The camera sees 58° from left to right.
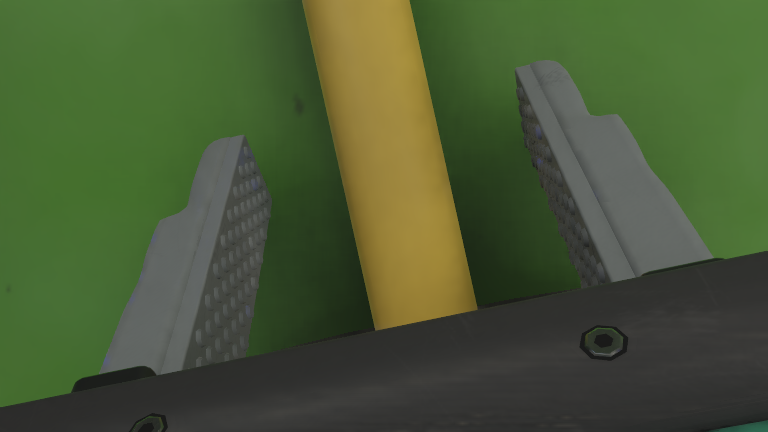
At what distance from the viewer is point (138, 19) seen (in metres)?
0.18

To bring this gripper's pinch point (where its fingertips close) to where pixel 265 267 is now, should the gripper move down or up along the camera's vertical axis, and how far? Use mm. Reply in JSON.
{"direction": "down", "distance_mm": 32}

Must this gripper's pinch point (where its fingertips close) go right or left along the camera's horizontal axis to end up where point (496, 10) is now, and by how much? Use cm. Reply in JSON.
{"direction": "right", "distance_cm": 2.8}

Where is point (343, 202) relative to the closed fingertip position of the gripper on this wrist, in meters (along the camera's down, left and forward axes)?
(0.015, 0.011, 0.017)

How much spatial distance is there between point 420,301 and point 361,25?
59 mm

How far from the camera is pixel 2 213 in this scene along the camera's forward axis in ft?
0.63

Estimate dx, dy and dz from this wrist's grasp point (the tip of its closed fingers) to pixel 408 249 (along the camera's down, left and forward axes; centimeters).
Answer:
(2.6, -0.5, -1.8)

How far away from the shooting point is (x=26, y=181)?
0.19 m

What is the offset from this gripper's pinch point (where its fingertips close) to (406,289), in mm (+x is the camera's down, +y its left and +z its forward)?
(34, -4, -18)

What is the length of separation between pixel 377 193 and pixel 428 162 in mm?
13

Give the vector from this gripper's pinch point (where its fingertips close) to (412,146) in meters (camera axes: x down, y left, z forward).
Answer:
(0.004, -0.005, -0.018)

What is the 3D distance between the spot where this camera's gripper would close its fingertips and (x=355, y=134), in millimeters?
19

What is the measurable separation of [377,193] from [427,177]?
0.036 ft

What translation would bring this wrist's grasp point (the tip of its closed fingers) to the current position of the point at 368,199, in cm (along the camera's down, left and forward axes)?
(1.5, 0.4, -1.7)

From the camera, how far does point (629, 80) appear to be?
171mm

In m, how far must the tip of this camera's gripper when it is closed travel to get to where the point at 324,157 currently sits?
0.02

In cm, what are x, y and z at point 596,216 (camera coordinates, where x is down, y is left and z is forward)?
(0.0, -3.3, 10.7)

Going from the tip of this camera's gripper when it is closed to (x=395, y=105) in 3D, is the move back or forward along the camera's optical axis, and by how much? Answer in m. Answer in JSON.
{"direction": "back", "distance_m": 0.018}

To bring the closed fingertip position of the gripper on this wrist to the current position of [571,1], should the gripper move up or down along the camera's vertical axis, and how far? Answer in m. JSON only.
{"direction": "up", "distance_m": 0.034}

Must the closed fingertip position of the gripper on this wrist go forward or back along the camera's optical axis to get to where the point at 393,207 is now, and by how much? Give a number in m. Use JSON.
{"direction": "back", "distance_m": 0.018}
